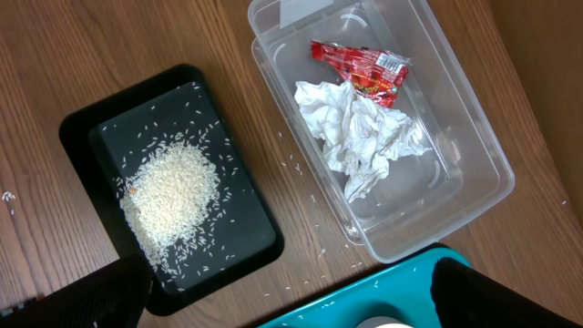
**If the camera image were accidentally flipped horizontally once, which side of the gripper would the red shiny snack wrapper be on, left or right?**
left

**Measuring the gap starting at the gripper and ending at the red shiny snack wrapper, which direction would the ruler point, from the camera's view, right or left?**
right

